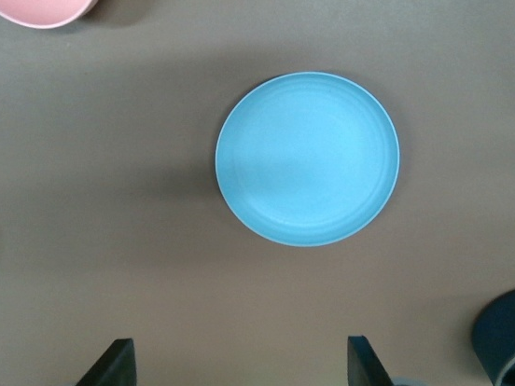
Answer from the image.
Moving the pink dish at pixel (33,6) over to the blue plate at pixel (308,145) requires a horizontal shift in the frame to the right.
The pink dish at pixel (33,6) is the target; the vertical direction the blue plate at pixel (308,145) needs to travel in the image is up.
